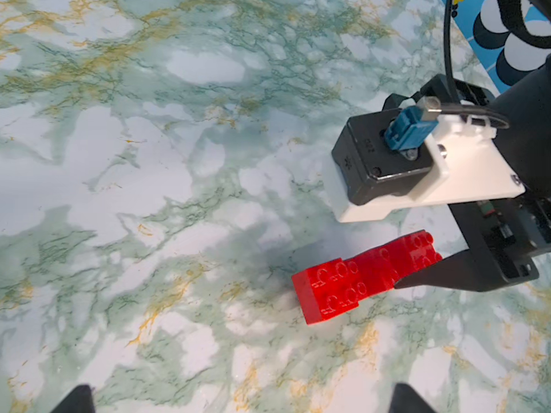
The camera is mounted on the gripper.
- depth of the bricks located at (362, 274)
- About 316 mm.
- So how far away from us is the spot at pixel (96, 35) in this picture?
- About 321 mm.
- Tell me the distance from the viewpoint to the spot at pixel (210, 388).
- About 266 mm.
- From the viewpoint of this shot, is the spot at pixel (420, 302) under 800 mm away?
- Yes.
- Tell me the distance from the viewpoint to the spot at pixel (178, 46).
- About 367 mm.
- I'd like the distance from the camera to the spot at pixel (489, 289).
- About 215 mm.
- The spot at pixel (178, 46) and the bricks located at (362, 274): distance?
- About 263 mm.
